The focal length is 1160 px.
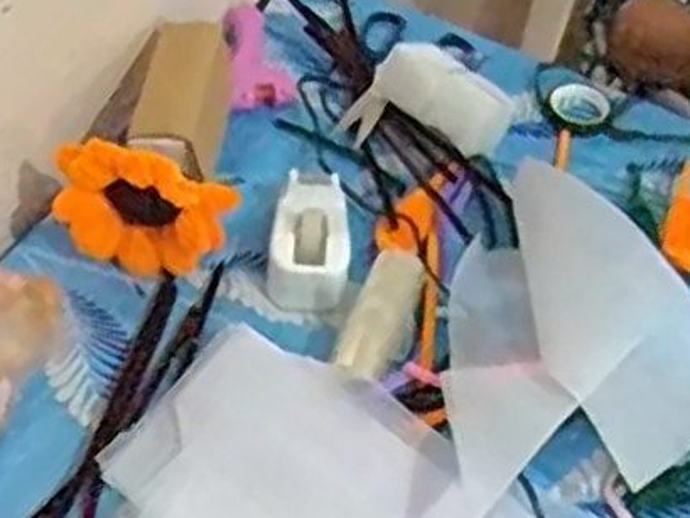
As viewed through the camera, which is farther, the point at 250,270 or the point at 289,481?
the point at 250,270

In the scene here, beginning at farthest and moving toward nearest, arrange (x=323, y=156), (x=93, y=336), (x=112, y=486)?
(x=323, y=156) > (x=93, y=336) > (x=112, y=486)

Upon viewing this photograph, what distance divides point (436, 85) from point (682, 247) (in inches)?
8.84

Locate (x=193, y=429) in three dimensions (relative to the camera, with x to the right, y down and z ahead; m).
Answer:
(-0.091, 0.103, 0.696)

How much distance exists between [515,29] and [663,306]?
1059 millimetres

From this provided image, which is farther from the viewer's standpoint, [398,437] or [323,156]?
[323,156]

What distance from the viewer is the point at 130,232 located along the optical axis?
2.662 feet

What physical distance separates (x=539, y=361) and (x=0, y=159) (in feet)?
1.250

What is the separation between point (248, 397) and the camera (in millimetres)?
706

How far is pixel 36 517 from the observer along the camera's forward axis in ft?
2.184

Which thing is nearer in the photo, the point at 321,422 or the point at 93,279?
the point at 321,422

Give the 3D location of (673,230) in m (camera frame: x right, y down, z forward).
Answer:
(0.238, -0.021, 0.845)

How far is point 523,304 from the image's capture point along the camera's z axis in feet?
2.556

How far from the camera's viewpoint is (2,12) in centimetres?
71.3

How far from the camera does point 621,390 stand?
69.8 centimetres

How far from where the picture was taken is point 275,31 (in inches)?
38.37

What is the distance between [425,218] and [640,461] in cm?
24.2

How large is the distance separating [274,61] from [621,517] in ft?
1.488

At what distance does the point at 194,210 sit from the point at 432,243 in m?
0.180

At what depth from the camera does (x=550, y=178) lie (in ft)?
2.732

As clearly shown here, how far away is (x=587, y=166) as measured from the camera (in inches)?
36.42

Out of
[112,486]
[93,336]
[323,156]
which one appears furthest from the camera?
[323,156]

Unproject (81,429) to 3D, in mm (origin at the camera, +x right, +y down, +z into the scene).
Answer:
(-162, 105, 710)
